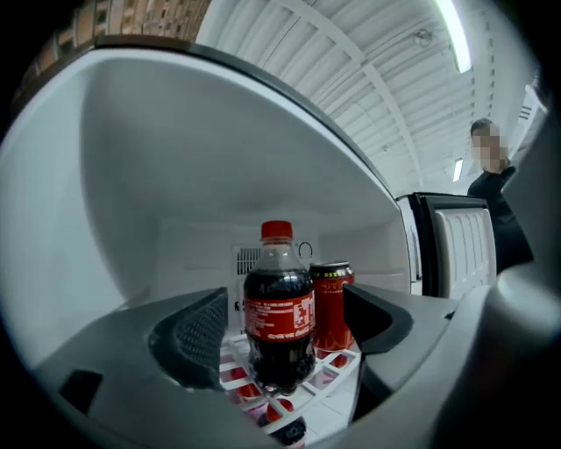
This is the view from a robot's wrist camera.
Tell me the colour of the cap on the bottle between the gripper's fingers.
The bottle's cap is red.
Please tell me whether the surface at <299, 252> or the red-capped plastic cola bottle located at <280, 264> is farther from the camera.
The surface at <299, 252>
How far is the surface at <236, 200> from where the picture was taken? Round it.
5 in
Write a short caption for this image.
Gripper reaching for a bottled drink
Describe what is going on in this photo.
A gripper reaches into a white, fridge-like compartment, with its two dark-padded fingers on either side of a bottle of dark drink. A can stands just behind the bottle on a white rack, and more drinks are visible below. Outside, a person in dark clothing stands to the right under a white ceiling with strip lights.
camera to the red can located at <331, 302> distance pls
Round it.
5 in
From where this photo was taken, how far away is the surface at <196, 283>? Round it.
7 in
